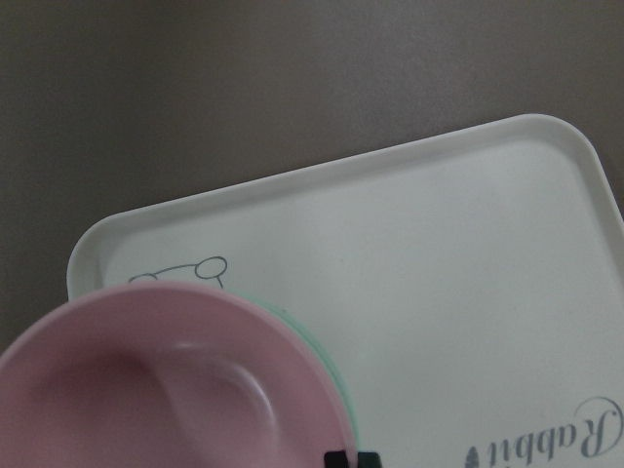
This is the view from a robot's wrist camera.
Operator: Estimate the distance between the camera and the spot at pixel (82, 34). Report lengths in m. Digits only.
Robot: 0.301
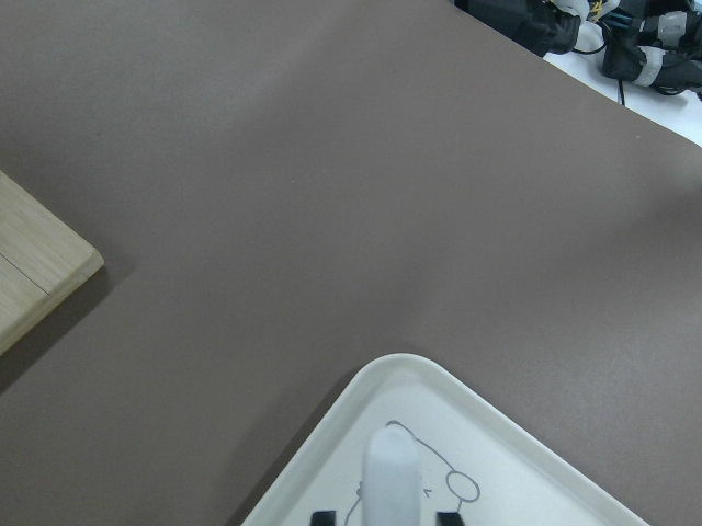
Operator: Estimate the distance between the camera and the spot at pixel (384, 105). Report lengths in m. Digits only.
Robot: 0.374
